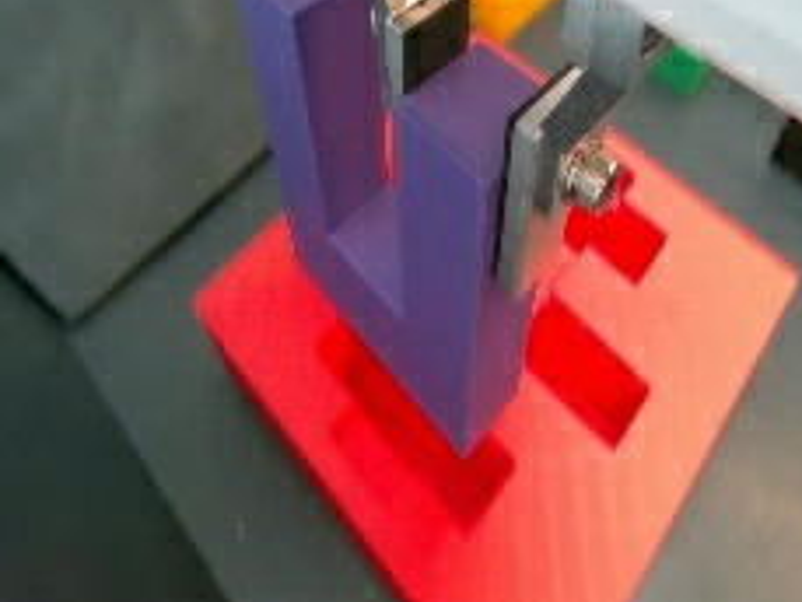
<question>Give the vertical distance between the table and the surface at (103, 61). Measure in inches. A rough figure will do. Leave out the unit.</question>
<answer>3</answer>
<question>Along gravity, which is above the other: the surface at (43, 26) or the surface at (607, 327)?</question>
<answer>surface at (43, 26)</answer>
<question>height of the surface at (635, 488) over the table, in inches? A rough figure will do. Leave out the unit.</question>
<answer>2</answer>
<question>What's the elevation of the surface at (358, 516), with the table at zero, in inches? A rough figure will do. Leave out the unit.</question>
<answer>2</answer>
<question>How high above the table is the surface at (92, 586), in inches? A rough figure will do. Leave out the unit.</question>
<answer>3</answer>
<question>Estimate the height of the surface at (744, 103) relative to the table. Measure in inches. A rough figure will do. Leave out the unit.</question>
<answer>0</answer>
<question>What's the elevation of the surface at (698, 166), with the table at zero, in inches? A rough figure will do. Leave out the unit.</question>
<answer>0</answer>
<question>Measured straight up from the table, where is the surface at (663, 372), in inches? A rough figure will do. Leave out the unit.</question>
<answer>2</answer>
